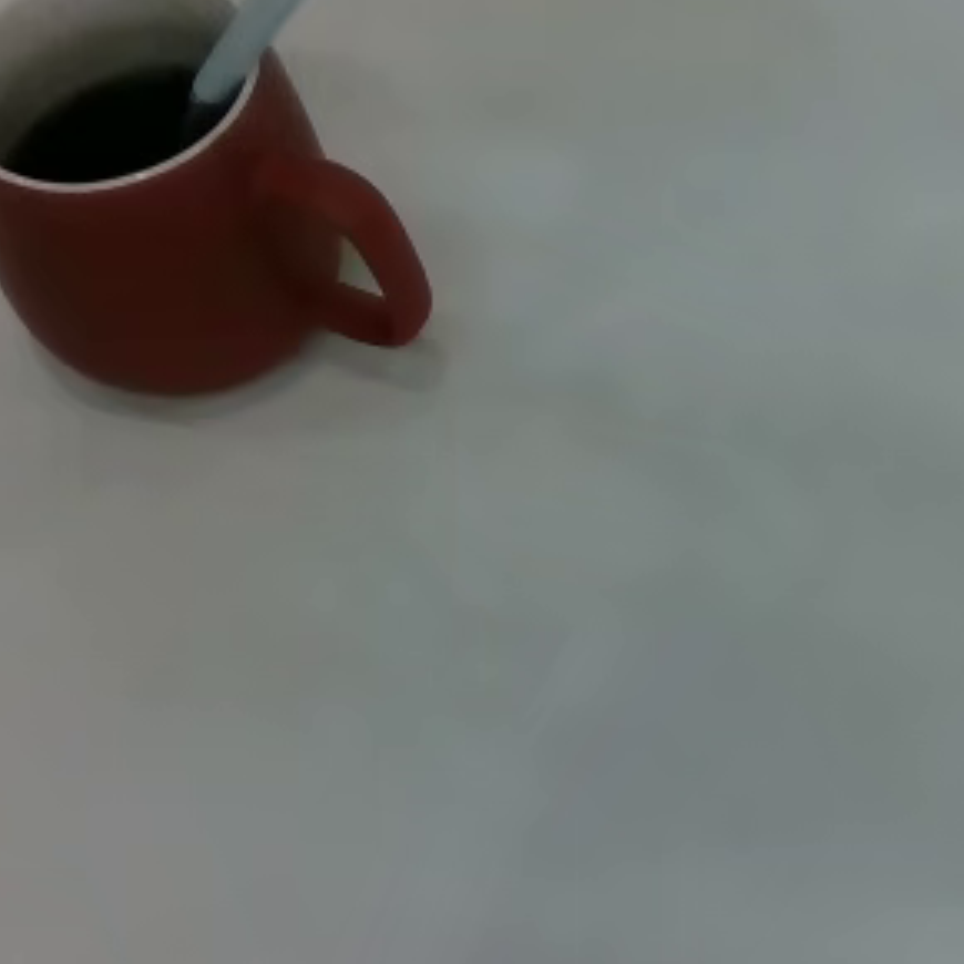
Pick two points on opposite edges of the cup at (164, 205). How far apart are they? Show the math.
Actual size ≈ 9.6 cm
Edges: (22, 315), (298, 102)
Size in the image = √((298 − 22)² + (315 − 102)²) = 349 px
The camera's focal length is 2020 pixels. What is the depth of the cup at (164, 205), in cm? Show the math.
Depth = focal length × actual size ÷ size in the image = 2020 × 9.6 ÷ 349 = 55.6 cm
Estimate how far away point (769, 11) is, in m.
0.645
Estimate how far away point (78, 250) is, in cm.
51.6
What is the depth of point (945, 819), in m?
0.505
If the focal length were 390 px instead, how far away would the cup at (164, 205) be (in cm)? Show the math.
Depth = focal length × actual size ÷ size in the image = 390 × 9.6 ÷ 349 = 10.7 cm
